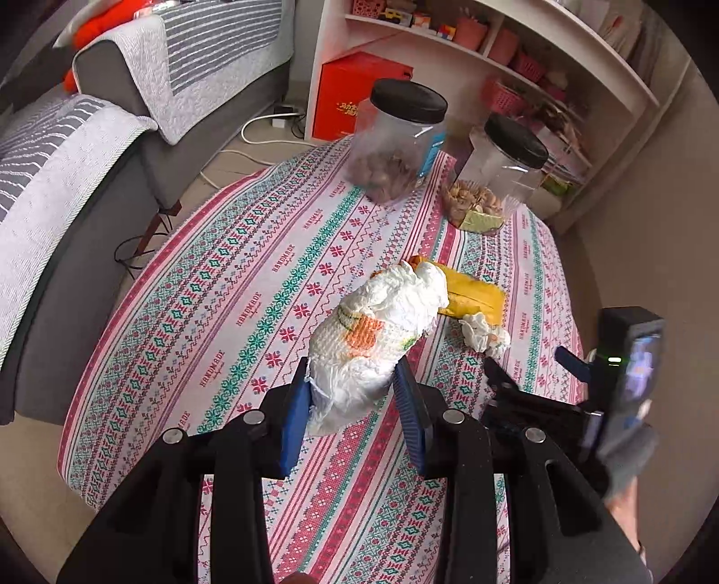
(1) How much more remote from the camera is the spot at pixel column 299, row 502 than the spot at pixel column 510, row 404?
Solution: 2.7 cm
(2) How far off is the spot at pixel column 323, row 61 from whoever took this picture?
Solution: 60.3 cm
(3) What distance is the spot at pixel column 191, row 310 from the camera at?
Solution: 25.9 cm
(4) Tell me by how much the spot at pixel column 191, row 356 is farther from the camera than the spot at pixel column 198, row 444.
Solution: 17.4 cm
